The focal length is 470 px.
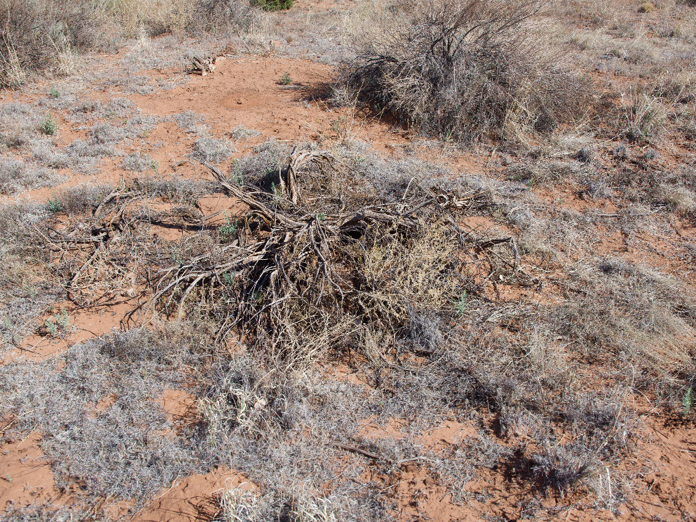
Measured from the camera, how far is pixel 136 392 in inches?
125

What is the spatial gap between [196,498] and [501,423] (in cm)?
186

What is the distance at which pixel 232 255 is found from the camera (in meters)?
3.90

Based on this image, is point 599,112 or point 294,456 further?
point 599,112

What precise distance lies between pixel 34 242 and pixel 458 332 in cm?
399

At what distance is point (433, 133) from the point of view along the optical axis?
6563 mm

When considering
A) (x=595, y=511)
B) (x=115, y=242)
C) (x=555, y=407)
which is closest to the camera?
(x=595, y=511)

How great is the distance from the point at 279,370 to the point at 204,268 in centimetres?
112

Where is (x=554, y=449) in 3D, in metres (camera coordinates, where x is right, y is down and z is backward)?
(1.20, 1.10, -2.72)

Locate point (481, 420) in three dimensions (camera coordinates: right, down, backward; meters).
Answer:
(0.86, 1.03, -3.01)

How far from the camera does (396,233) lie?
3906 millimetres

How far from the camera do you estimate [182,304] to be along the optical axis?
139 inches

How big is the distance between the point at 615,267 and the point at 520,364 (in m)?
1.69

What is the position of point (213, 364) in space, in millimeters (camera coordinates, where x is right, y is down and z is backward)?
(-965, 741, -3375)

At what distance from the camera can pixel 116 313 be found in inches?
154

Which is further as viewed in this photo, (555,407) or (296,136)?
(296,136)

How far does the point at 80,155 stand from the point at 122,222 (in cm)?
219

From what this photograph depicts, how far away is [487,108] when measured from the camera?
650cm

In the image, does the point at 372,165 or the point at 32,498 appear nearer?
the point at 32,498

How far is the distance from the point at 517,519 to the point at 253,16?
11.4 metres

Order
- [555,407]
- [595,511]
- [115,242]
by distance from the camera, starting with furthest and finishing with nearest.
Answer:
[115,242] → [555,407] → [595,511]

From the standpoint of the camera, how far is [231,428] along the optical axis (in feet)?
9.69

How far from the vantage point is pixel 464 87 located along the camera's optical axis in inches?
255
